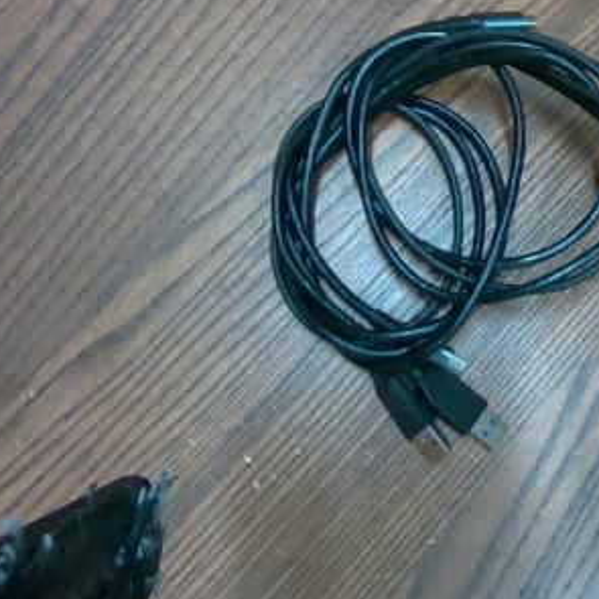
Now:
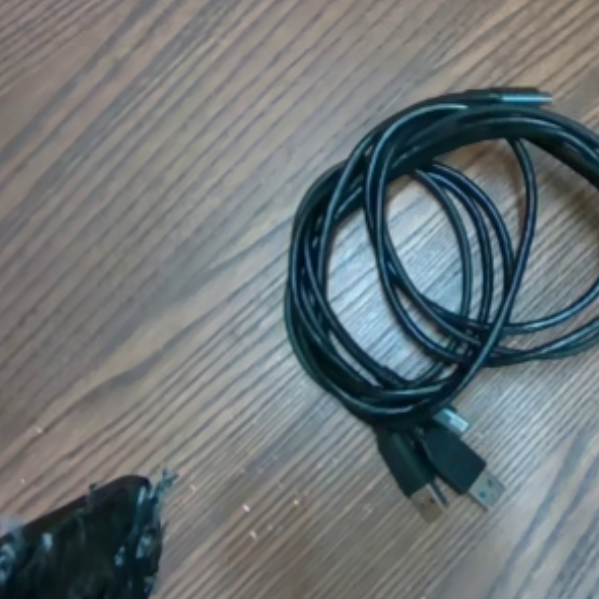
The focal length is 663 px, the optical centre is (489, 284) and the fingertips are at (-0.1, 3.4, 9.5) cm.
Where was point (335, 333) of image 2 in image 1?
[325, 278]
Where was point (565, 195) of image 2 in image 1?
[556, 124]
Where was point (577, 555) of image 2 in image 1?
[585, 490]
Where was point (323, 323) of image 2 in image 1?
[312, 269]
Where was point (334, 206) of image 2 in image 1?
[314, 147]
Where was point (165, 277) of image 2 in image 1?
[147, 231]
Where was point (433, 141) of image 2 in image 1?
[413, 72]
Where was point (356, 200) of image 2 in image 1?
[337, 140]
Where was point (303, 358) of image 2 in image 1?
[294, 306]
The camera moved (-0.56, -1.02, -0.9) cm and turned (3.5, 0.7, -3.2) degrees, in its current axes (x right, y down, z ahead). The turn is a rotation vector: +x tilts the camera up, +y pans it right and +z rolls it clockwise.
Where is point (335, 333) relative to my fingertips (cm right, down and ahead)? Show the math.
In image 1: (325, 278)
Lens distortion: small
With the camera's turn undone = (325, 278) rotated by (-3.5, -0.7, 3.2) degrees = (316, 309)
Shift in y = 309 − 333 = -24 px
Pixels from centre = 309 − 284 = 25 px
Depth = (focal length × move down − pixels from centre × move ahead) / shift = (663 × (-1.02) − 25 × (-0.9)) / (-24) = (-676.26 − (-22.5)) / (-24) = -653.76 / (-24) = 27.2 cm
Right of the camera = (x − centre x) × depth / focal length = (335 − 489) × 27.2 / 663 = -6.3 cm
Down from the camera = (y − centre y) × depth / focal length = (333 − 284) × 27.2 / 663 = 2.0 cm
From the fingertips = (right, down, depth) − fingertips = (-6.3, 2.0, 27.2) − (-0.1, 3.4, 9.5) = (-6.2, -1.4, 17.7) cm
If I closed now, would that point be between the fingertips? no
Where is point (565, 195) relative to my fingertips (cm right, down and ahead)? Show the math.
In image 1: (556, 124)
Lens distortion: small
With the camera's turn undone = (556, 124) rotated by (-3.5, -0.7, 3.2) degrees = (555, 170)
Shift in y = 170 − 195 = -25 px
Pixels from centre = 170 − 284 = -114 px
Depth = (focal length × move down − pixels from centre × move ahead) / shift = (663 × (-1.02) − (-114) × (-0.9)) / (-25) = (-676.26 − 102.6) / (-25) = -778.86 / (-25) = 31.2 cm
Right of the camera = (x − centre x) × depth / focal length = (565 − 489) × 31.2 / 663 = 3.6 cm
Down from the camera = (y − centre y) × depth / focal length = (195 − 284) × 31.2 / 663 = -4.2 cm
From the fingertips = (right, down, depth) − fingertips = (3.6, -4.2, 31.2) − (-0.1, 3.4, 9.5) = (3.7, -7.6, 21.7) cm
If I closed now, would that point be between the fingertips? no
